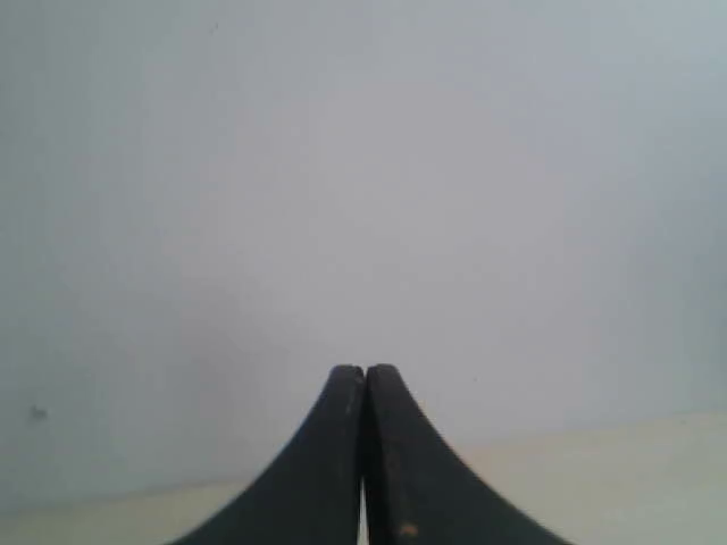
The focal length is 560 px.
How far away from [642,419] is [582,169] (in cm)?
32.5

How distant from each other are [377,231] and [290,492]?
0.609 meters

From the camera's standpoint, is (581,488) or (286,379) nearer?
(581,488)

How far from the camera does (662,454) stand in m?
0.625

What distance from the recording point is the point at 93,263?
0.690 m

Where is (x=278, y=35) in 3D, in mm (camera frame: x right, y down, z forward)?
(-94, -247, 643)

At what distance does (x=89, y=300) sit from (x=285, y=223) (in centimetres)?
26.3

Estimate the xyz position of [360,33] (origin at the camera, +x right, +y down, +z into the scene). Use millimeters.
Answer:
(-1, -249, 640)

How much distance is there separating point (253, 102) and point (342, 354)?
324 mm

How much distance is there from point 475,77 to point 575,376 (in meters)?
0.385

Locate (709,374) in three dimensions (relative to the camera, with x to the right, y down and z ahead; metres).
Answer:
(0.430, 0.151, 0.699)

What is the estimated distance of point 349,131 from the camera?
0.659m

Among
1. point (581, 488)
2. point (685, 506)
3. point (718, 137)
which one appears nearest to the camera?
point (685, 506)

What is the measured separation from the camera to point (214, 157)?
666 mm

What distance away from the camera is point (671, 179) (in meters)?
0.665

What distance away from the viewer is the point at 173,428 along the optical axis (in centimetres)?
72.7

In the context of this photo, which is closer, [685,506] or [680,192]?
[685,506]

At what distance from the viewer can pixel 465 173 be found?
665mm

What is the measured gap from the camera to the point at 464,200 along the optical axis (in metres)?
0.671

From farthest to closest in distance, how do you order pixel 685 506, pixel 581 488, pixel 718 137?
pixel 718 137
pixel 581 488
pixel 685 506

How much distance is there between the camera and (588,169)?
0.665m

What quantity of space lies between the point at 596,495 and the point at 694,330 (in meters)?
0.259
